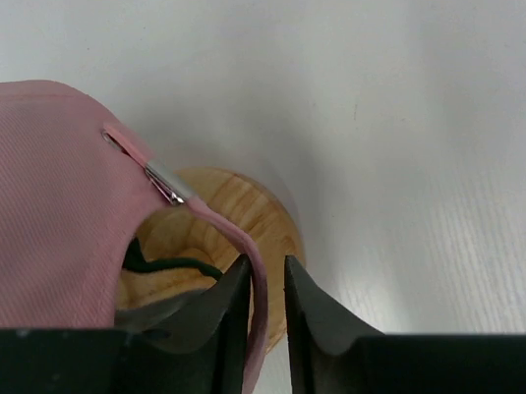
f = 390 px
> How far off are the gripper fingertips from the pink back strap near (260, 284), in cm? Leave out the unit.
1.7
